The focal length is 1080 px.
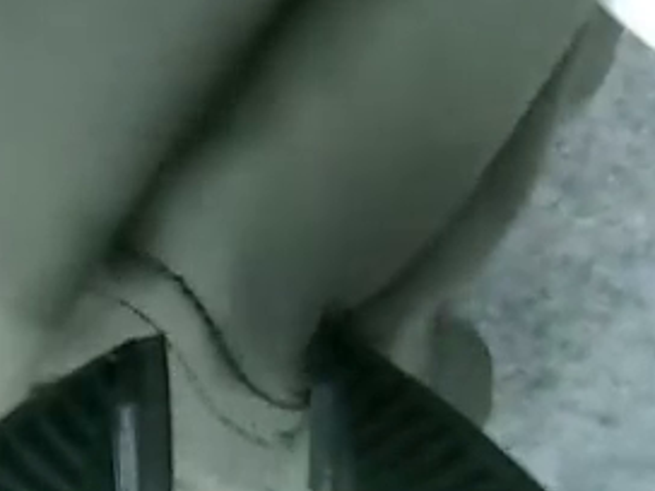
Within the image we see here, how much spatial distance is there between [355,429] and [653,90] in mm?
72

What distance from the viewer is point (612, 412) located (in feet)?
0.593

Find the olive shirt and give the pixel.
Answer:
(191, 13)

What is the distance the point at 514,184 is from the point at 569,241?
1.6cm

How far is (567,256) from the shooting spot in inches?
6.59

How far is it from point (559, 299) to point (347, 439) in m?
0.065

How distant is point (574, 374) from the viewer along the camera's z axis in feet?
0.580

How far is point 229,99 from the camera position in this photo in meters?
0.138

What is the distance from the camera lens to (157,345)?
5.17 inches

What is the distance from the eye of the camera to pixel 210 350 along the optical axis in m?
0.148

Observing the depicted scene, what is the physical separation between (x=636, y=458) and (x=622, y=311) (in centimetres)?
2.8

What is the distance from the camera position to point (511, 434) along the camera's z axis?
18.1 cm

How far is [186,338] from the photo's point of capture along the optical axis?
14.8cm

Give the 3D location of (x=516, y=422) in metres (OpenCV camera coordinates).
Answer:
(0.030, 0.028, 0.180)

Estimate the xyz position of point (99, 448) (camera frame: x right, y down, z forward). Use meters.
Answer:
(-0.024, 0.021, 0.113)
